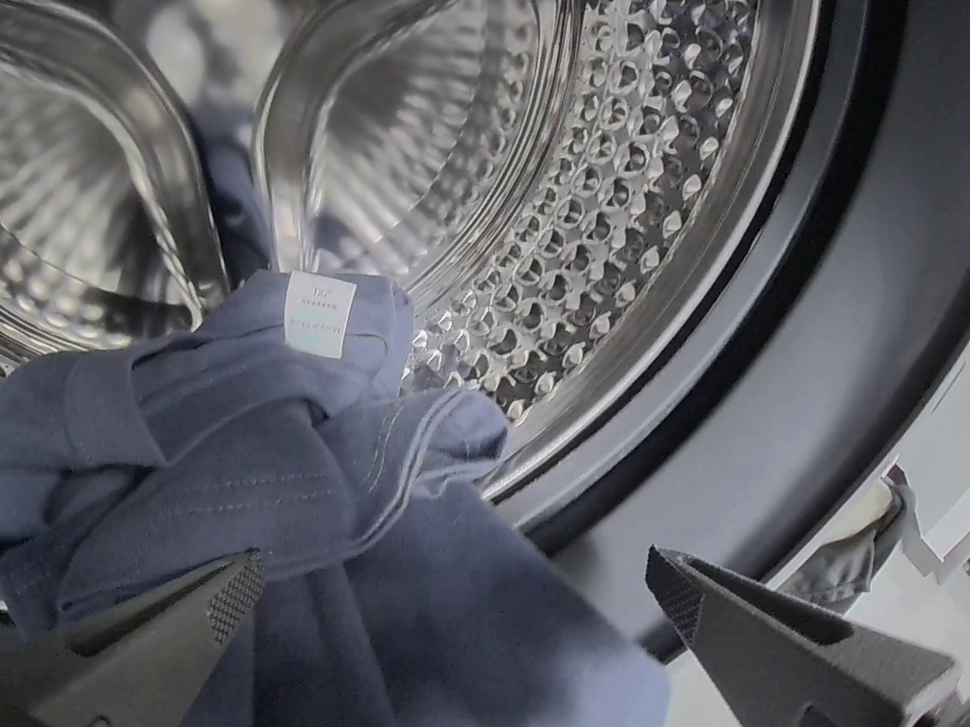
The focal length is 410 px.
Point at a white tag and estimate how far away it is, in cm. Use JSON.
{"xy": [318, 304], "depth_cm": 17.0}
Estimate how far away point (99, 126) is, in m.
0.163
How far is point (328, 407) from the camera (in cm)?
14.4
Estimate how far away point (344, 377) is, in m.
0.163
